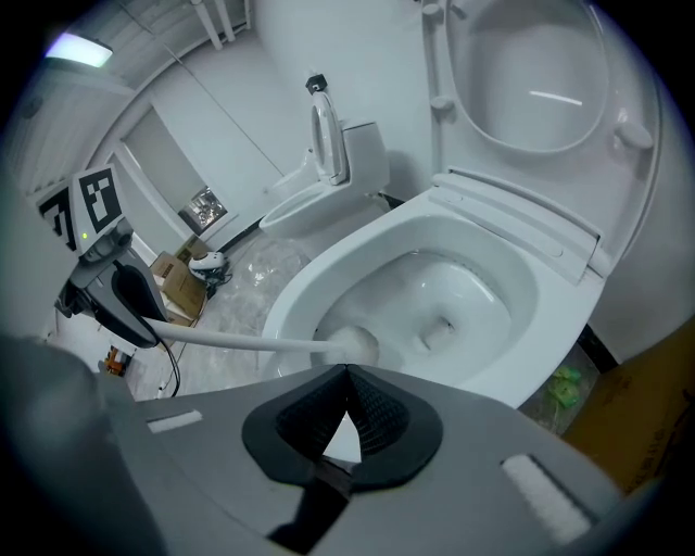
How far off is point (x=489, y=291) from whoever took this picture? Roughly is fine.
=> 27 centimetres
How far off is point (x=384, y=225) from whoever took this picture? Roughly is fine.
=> 31 centimetres
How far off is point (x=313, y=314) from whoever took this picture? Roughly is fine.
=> 29 centimetres
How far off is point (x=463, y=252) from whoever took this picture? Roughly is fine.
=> 28 centimetres
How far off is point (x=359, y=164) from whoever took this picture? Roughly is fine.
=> 64 centimetres
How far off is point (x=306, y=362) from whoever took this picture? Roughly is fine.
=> 25 centimetres
